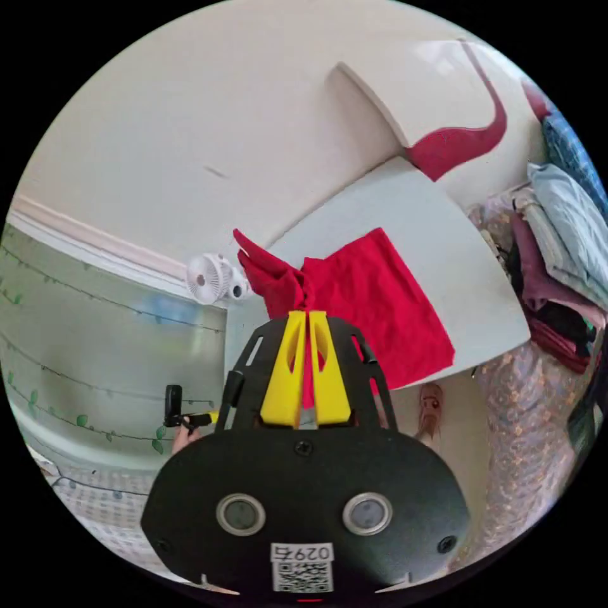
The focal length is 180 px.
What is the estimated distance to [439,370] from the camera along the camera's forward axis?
238mm

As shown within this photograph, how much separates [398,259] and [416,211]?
139 mm

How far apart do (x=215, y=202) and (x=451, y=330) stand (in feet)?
2.362

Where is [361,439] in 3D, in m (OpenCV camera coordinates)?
(0.017, 0.041, 0.046)

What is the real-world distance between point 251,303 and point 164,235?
466mm

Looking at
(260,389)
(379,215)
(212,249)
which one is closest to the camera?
(260,389)

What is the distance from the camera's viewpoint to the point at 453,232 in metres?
0.266

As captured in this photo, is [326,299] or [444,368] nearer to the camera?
[444,368]

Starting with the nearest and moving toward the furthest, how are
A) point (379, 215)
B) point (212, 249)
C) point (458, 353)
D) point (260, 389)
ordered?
point (260, 389)
point (458, 353)
point (379, 215)
point (212, 249)

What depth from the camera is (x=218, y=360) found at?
76.3cm

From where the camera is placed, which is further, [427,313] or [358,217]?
[358,217]

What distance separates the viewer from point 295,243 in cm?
59.3

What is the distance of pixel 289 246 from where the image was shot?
2.003 ft

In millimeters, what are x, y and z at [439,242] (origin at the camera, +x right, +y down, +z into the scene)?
(267, -132, 284)

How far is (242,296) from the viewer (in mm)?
703

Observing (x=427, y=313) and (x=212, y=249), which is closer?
(x=427, y=313)

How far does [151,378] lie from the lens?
20.40 inches

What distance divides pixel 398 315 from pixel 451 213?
25.6cm

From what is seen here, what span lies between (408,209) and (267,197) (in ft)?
1.411

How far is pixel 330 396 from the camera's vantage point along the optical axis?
0.214ft

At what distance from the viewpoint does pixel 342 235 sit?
1.504ft

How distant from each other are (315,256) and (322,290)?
127 mm

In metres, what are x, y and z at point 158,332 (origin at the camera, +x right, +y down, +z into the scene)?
(-0.631, 0.101, 0.604)
